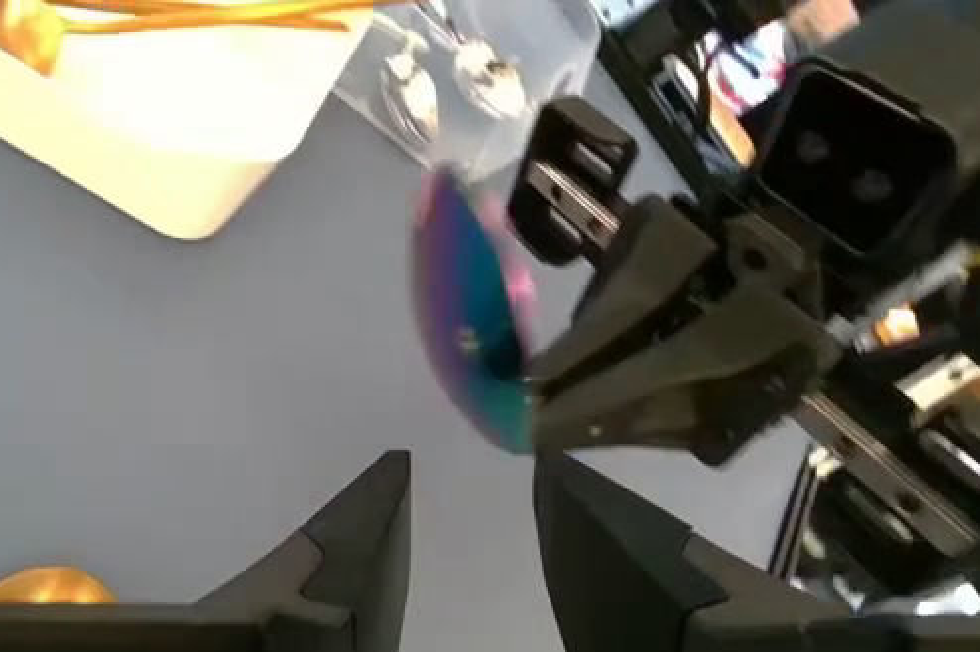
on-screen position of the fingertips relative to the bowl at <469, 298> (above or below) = below
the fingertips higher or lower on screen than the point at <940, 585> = higher
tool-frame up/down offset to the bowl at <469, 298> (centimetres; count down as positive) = -2.5
